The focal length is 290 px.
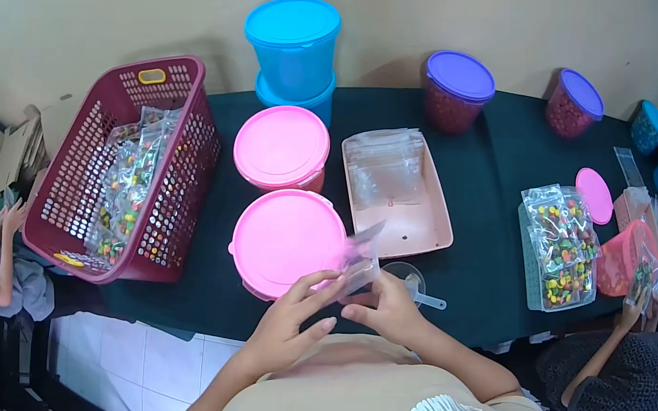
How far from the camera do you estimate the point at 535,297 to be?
56.1 centimetres

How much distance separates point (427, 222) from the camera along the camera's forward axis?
737 millimetres

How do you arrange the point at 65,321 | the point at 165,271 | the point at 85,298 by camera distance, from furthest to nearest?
the point at 65,321
the point at 85,298
the point at 165,271

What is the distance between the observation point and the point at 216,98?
0.927 metres

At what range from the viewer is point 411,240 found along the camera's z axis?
2.318 feet

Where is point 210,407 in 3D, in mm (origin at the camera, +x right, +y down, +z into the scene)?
(-151, 274, 296)

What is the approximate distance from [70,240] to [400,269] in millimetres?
898

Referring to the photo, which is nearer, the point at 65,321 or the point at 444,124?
the point at 444,124

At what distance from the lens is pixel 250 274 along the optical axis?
508 millimetres

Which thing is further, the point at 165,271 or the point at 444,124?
the point at 444,124

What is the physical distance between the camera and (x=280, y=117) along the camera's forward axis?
0.634 m

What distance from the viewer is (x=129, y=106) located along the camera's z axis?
72.5cm

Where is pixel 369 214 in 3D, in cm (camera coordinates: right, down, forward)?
(10.2, 2.3, 73.3)

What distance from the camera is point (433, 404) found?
0.211 meters

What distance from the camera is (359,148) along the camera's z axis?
0.722 m

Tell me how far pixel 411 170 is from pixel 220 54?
68.5 cm

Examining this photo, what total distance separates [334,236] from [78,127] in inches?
30.11

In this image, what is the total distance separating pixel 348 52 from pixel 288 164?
423 mm

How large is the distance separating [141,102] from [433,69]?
0.866 metres

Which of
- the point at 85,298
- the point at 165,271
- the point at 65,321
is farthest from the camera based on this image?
the point at 65,321

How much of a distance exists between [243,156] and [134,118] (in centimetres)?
49.3

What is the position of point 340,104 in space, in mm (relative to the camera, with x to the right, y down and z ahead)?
(46, -360, 997)
